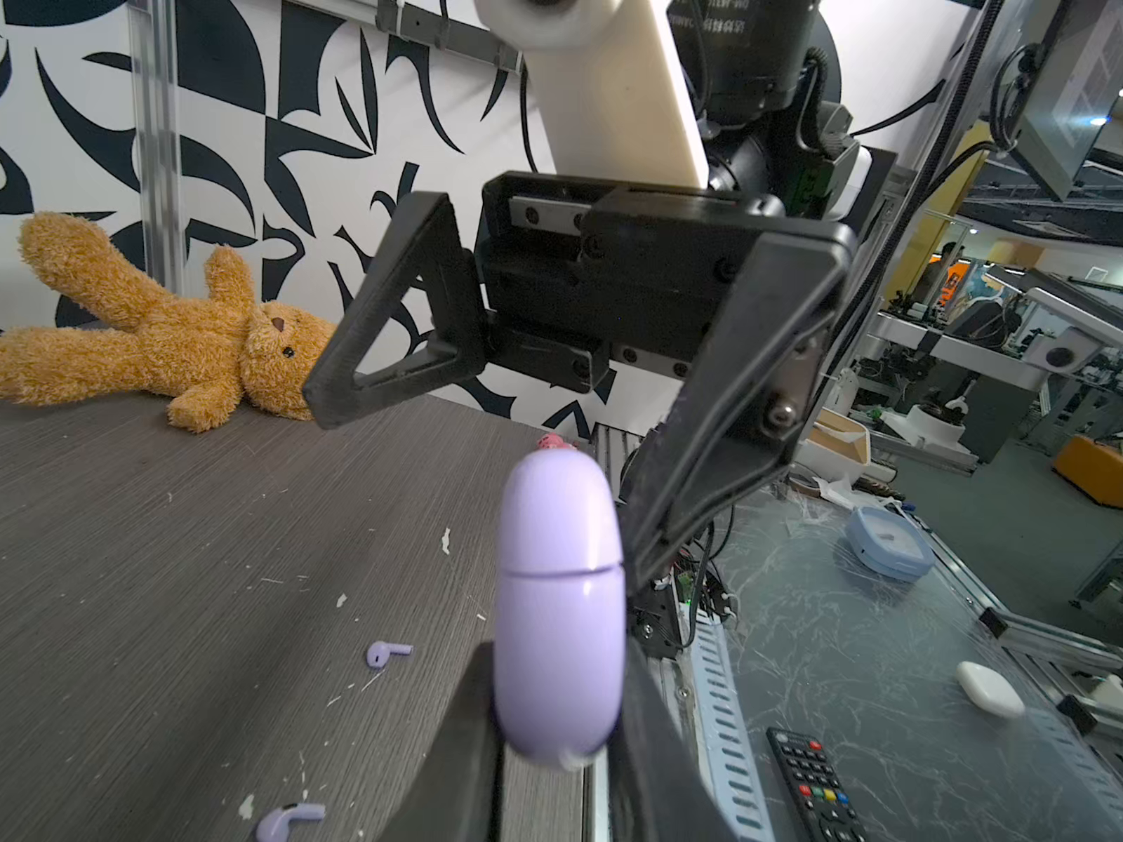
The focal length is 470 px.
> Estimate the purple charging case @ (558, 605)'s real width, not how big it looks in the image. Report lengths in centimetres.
approximately 1.9 cm
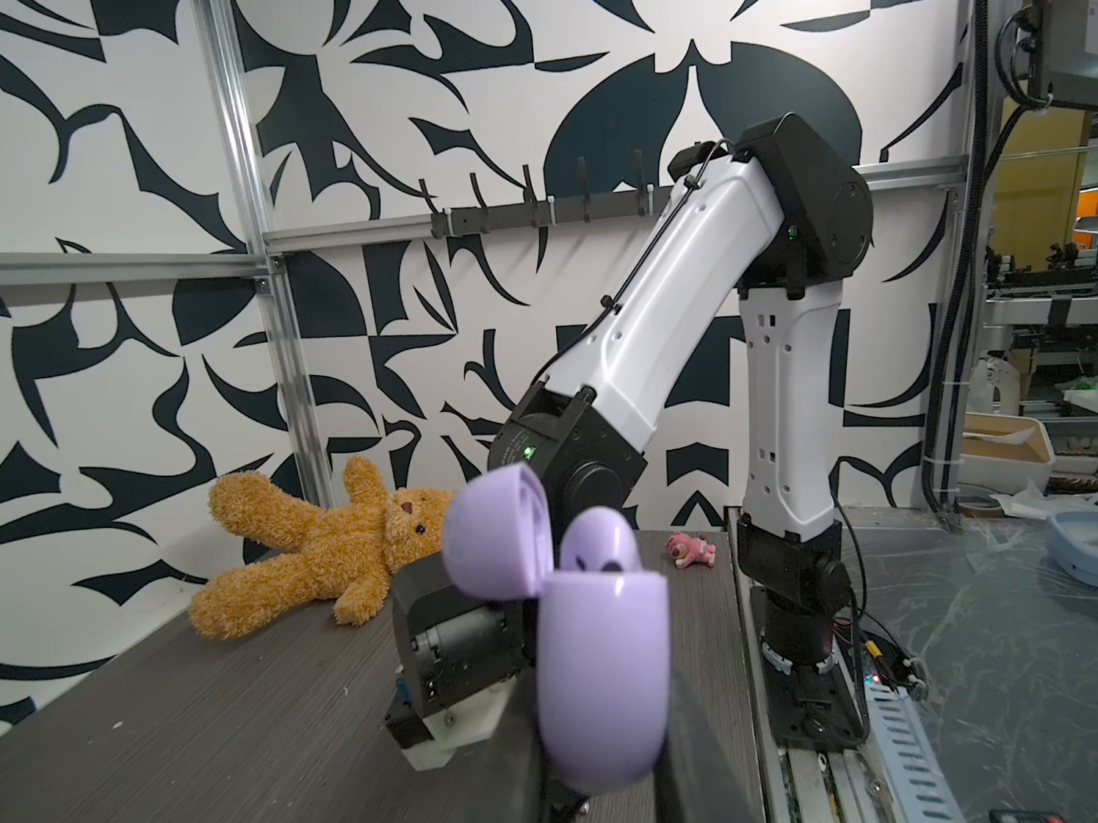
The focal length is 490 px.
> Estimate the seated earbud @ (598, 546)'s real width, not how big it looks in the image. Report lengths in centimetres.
approximately 1.1 cm
